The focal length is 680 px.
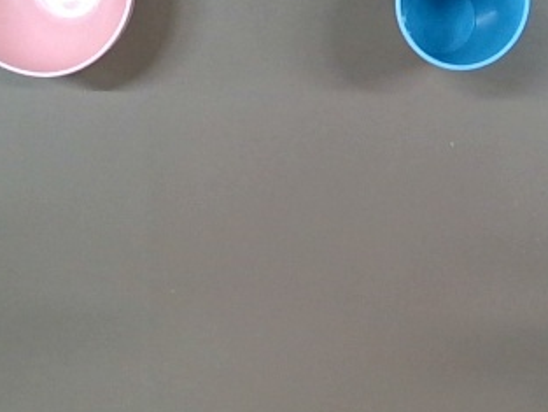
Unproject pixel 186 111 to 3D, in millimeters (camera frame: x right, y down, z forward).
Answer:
(-67, -74, 546)

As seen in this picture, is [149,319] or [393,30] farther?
[149,319]

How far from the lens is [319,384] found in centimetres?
57.2

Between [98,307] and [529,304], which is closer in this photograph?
[529,304]

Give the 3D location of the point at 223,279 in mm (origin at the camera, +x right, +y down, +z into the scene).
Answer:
(-41, 61, 565)

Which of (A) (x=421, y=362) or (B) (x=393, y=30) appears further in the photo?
(A) (x=421, y=362)

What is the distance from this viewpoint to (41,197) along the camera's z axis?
57.0 centimetres

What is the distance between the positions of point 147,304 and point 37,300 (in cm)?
9.3

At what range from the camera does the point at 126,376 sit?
23.17 inches

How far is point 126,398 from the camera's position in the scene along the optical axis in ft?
1.94

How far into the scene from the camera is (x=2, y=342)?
59.5 centimetres

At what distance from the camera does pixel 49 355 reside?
59.3 cm

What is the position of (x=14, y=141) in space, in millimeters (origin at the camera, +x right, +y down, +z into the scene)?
(-205, -51, 565)

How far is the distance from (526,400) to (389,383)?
0.389 ft

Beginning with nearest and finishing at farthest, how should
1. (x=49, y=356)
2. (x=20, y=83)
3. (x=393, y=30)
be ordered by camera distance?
(x=393, y=30), (x=20, y=83), (x=49, y=356)

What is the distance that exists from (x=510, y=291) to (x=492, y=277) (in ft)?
0.06

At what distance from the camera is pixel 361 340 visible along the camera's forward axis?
56.1cm

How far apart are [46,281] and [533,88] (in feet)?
1.39

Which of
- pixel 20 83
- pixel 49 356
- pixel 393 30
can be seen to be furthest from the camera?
pixel 49 356

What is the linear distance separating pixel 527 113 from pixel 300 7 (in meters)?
0.20

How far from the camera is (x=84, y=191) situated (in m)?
0.56

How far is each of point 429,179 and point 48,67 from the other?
298 millimetres

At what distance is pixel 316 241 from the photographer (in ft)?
1.81
